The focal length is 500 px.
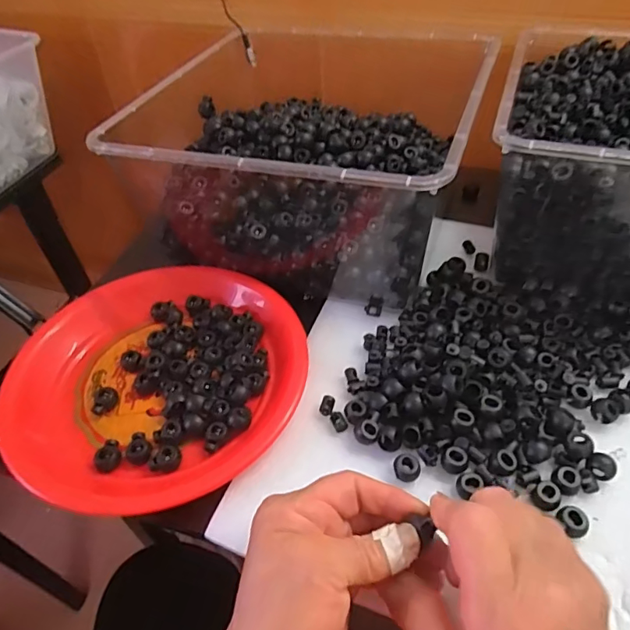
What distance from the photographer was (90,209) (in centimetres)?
125.5

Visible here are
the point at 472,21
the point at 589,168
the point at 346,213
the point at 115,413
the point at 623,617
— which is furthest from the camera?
the point at 472,21

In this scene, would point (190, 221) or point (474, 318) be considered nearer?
point (474, 318)

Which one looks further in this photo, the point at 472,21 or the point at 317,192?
the point at 472,21

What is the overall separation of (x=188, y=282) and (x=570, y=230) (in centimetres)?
33.0

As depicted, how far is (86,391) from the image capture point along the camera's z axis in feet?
1.333

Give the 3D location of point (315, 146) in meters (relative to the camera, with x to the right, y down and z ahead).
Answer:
(0.000, -0.154, 0.459)

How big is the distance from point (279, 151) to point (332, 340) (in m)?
0.179

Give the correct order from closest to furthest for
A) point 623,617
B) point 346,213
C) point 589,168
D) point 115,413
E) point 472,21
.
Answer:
point 623,617 → point 589,168 → point 115,413 → point 346,213 → point 472,21

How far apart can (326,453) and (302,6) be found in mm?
787

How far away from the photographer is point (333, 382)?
38.1 cm

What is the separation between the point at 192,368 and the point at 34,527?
3.086 feet

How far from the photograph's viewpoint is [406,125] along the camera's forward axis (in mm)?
495

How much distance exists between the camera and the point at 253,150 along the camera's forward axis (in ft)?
1.532

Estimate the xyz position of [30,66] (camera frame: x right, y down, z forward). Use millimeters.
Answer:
(-342, -299, 601)

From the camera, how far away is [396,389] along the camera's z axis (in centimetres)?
35.5

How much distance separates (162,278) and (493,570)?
0.367 meters

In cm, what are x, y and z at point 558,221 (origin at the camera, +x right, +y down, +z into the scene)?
(18.8, -7.2, 38.4)

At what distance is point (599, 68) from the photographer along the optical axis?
47.7 cm

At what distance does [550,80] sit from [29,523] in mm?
1229

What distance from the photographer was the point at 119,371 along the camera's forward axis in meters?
0.416

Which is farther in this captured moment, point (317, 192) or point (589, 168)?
point (317, 192)

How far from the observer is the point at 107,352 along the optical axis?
1.423 ft
